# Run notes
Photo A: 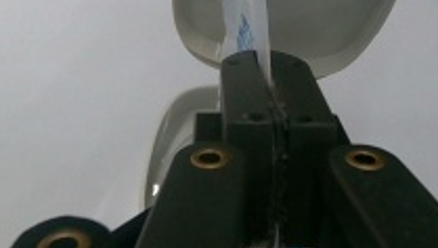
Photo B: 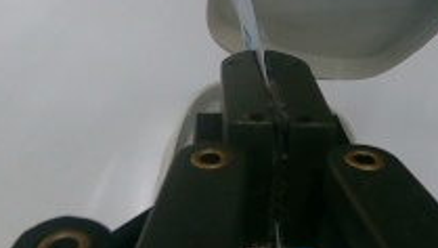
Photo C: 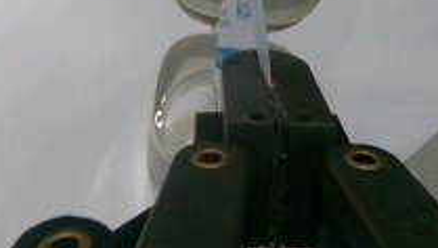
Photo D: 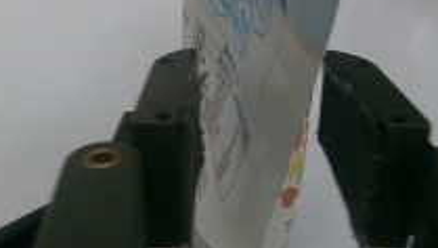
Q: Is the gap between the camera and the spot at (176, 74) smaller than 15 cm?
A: yes
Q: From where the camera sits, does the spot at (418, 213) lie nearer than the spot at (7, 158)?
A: yes
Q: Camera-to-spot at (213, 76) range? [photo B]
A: Roughly 29.3 cm.
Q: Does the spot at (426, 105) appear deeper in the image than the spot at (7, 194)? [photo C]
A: yes
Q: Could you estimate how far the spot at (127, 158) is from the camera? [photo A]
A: The spot at (127, 158) sits about 27.8 cm away.
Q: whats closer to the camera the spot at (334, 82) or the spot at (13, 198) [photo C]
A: I'd say the spot at (13, 198).
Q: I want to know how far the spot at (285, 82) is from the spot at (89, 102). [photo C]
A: roughly 23.3 cm
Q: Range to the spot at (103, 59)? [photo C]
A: Roughly 33.3 cm from the viewpoint.
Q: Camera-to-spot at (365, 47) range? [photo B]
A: That's 17.1 cm.
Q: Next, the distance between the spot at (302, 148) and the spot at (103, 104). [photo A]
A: roughly 22.4 cm
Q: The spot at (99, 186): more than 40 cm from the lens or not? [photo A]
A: no
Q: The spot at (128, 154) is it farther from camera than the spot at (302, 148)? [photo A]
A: yes
